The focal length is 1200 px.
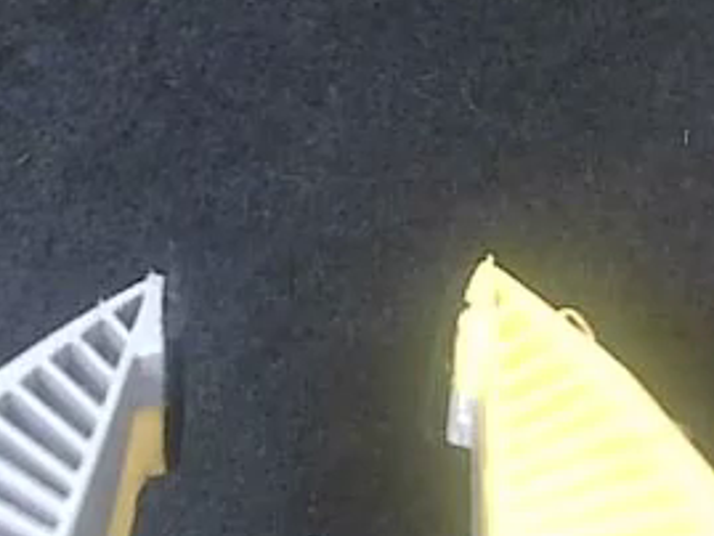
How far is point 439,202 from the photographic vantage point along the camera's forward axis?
0.637ft

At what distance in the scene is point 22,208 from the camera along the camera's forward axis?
18.3 centimetres

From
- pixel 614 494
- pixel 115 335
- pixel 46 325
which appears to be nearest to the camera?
pixel 614 494

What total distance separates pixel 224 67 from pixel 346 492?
6.9 centimetres

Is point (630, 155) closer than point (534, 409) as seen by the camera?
No

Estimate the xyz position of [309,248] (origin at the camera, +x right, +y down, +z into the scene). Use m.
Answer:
(-0.007, -0.003, 0.189)

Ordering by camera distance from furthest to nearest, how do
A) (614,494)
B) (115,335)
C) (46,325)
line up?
1. (46,325)
2. (115,335)
3. (614,494)

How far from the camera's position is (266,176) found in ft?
0.62

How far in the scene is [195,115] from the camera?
0.19 m

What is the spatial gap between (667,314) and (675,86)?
0.04 m

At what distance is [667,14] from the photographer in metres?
0.21

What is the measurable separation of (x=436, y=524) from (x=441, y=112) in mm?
65

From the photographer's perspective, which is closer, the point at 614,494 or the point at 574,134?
the point at 614,494

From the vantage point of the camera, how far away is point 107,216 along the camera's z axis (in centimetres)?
18.4

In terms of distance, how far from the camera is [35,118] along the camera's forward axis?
18.6 centimetres

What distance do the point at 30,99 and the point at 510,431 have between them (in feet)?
0.35

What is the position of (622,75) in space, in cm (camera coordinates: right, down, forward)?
(4.5, -3.3, 20.5)

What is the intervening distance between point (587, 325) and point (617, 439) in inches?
3.21

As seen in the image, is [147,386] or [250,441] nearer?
[147,386]

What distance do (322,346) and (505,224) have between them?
0.04 m

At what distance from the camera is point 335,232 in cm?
19.0

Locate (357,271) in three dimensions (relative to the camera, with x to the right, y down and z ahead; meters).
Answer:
(0.000, 0.001, 0.189)

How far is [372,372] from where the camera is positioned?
18.6cm
